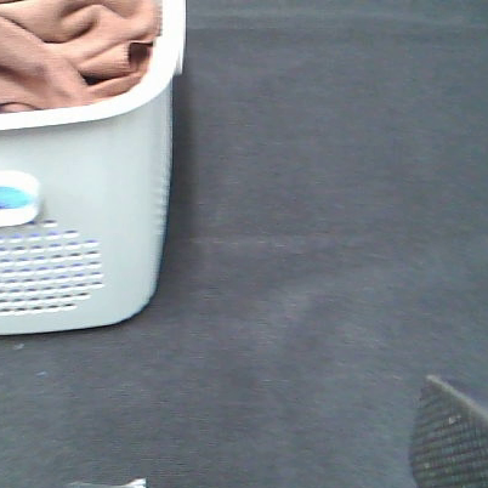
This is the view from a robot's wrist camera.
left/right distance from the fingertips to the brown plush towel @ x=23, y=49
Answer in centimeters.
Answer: left: 10.9 cm
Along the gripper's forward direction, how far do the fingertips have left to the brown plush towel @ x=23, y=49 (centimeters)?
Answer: about 37.5 cm
